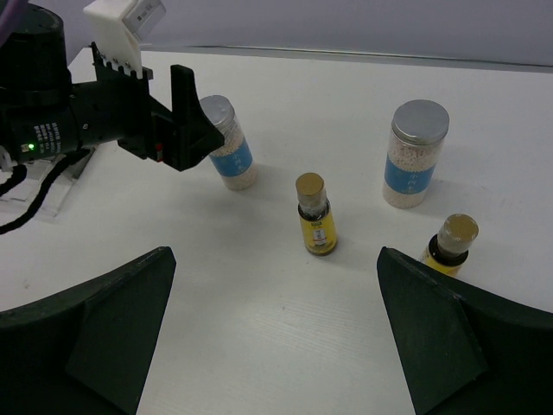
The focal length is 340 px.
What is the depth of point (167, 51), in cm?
81.8
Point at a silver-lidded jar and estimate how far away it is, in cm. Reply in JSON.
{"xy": [421, 120], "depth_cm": 36.1}
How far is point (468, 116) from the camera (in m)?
0.530
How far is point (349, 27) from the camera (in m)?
0.649
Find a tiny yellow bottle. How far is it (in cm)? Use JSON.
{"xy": [314, 207], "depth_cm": 35.9}
